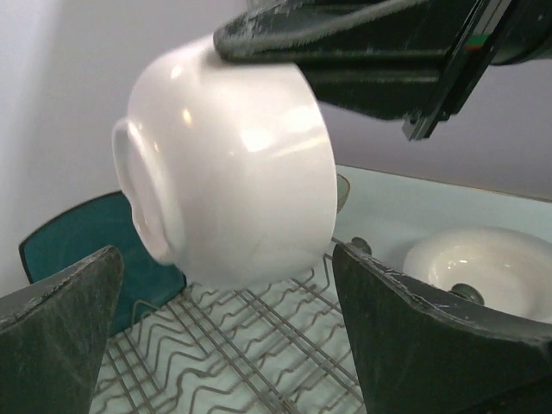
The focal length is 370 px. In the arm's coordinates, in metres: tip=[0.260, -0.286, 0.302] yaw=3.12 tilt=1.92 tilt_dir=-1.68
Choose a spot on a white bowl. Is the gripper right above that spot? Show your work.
White bowl: at (225, 167)
Where the gripper would land: (223, 251)
Offset right in the picture ≈ 0.011 m
Offset up in the picture ≈ -0.016 m (as if seen from straight overhead; perspective puts the point's pixel above the landing spot)
Picture right, in the arm's axes = (cos(yaw), sin(yaw)) = (cos(3.12), sin(3.12)) = (-1.000, 0.022)
Picture up, in the arm's axes = (-sin(yaw), cos(yaw)) = (-0.022, -1.000)
Move = offset right × picture right + offset up × picture up = 0.011 × (-1.000, 0.022) + (-0.016) × (-0.022, -1.000) = (-0.011, 0.016) m
Target = tip + move = (0.260, -0.286) + (-0.011, 0.016) = (0.249, -0.270) m
Length of the move = √((-0.011)² + 0.016²) = 0.019 m
Lined up (within 0.02 m)? 0.019 < 0.02, so yes
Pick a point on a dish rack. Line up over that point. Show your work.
Dish rack: at (235, 351)
Where the gripper would land: (223, 251)
Offset right in the picture ≈ -0.057 m (as if seen from straight overhead; perspective puts the point's pixel right of the landing spot)
Offset up in the picture ≈ 0.186 m (as if seen from straight overhead; perspective puts the point's pixel below the landing spot)
Picture right, in the arm's axes = (cos(yaw), sin(yaw)) = (cos(3.12), sin(3.12)) = (-1.000, 0.022)
Picture up, in the arm's axes = (-sin(yaw), cos(yaw)) = (-0.022, -1.000)
Move = offset right × picture right + offset up × picture up = -0.057 × (-1.000, 0.022) + 0.186 × (-0.022, -1.000) = (0.053, -0.187) m
Target = tip + move = (0.260, -0.286) + (0.053, -0.187) = (0.313, -0.473) m
Length of the move = √(0.053² + (-0.187)²) = 0.194 m
Lined up before the move (within 0.02 m)? 0.194 ≥ 0.02, so no
